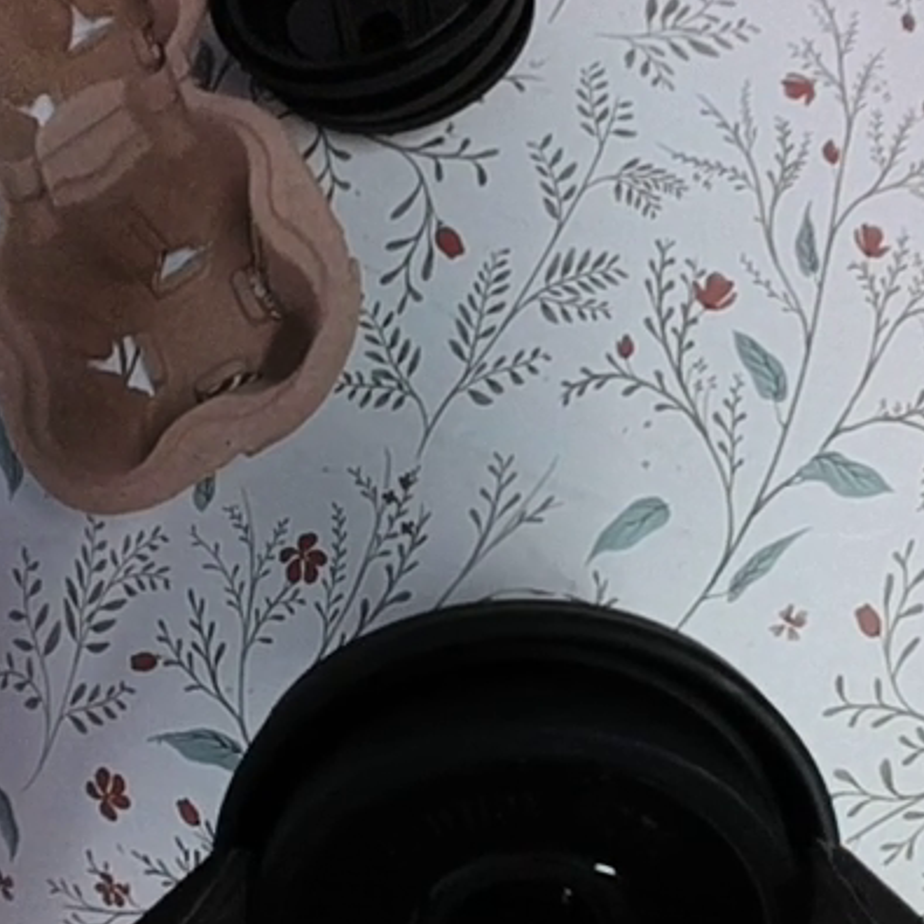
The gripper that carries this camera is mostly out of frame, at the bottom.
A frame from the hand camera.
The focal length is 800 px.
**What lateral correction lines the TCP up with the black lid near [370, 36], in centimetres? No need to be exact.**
left 4

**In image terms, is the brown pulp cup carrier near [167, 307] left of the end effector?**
yes

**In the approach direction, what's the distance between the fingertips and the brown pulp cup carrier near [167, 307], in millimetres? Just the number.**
165

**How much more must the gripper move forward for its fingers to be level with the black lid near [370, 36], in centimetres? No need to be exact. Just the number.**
17

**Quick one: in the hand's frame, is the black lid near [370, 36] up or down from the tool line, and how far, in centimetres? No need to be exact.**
up 12

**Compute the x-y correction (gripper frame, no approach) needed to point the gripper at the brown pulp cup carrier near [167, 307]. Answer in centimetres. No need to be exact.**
left 11 and up 4

